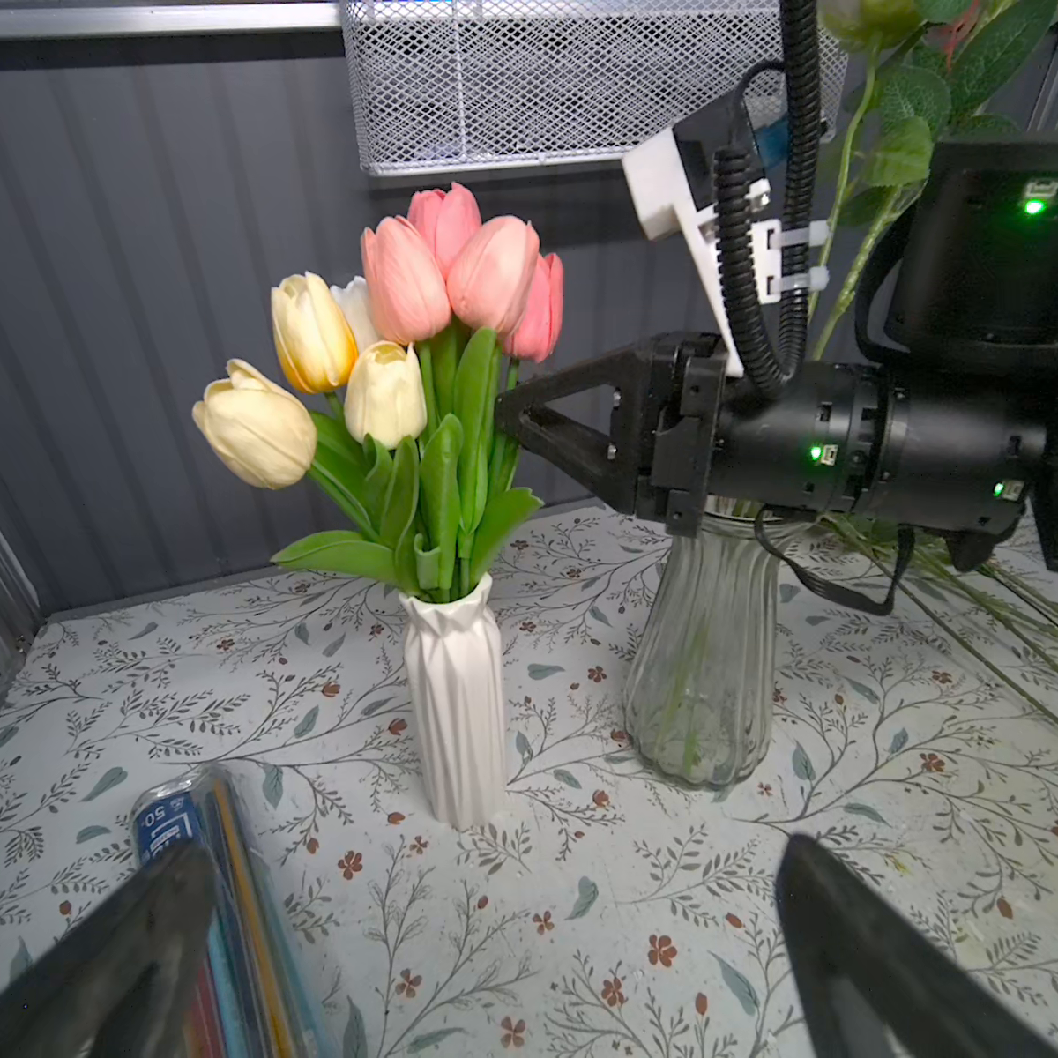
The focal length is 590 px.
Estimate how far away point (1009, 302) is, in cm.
18.0
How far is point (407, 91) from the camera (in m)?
0.41
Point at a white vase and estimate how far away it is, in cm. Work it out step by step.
Location: (455, 697)
Edges: (413, 709), (505, 699)
Size in the image = √((505 - 413)² + (709 - 699)²) = 93 px
True size ≈ 5.5 cm
Distance from the camera = focal length × true size / size in the image = 590 × 5.5 / 93 = 34.9 cm
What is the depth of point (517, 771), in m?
0.44
